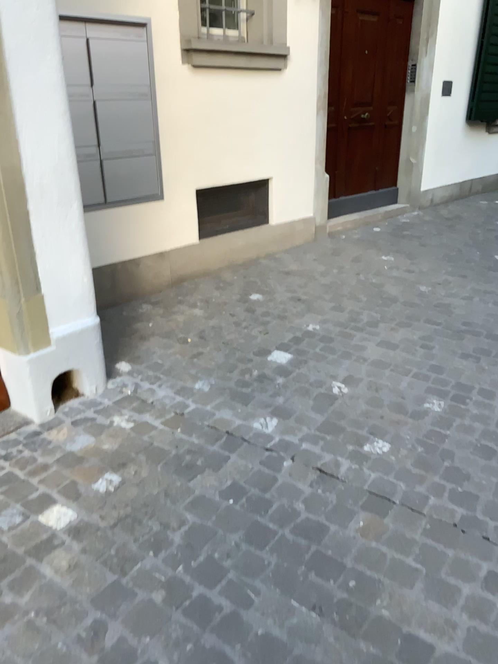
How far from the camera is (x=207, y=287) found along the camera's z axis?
3.82 meters

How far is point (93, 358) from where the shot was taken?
249 cm

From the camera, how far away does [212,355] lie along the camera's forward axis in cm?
292

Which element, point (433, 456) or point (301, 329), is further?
point (301, 329)

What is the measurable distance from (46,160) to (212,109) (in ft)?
6.19

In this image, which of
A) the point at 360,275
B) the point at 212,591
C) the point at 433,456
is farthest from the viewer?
the point at 360,275

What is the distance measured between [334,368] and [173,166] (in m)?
1.76

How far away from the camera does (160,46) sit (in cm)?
331

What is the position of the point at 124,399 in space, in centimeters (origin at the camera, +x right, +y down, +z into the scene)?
(-57, 34, 253)

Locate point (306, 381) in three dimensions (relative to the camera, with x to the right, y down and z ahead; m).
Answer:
(0.28, 0.27, 2.66)

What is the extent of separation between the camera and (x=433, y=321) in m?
3.27

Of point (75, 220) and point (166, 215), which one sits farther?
point (166, 215)

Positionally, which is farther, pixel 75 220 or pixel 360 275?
pixel 360 275

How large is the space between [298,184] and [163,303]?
1721 millimetres

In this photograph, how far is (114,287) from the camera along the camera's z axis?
137 inches

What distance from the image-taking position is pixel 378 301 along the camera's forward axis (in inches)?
140

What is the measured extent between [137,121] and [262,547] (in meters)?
2.62

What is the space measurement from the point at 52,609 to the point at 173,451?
0.76 meters

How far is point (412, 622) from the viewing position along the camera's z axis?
1458 millimetres

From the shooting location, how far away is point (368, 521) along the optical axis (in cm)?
180

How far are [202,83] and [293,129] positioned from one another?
3.24ft

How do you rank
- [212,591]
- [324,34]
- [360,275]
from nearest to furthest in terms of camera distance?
1. [212,591]
2. [360,275]
3. [324,34]

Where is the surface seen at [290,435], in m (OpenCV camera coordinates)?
(0.17, 0.45, 2.26)
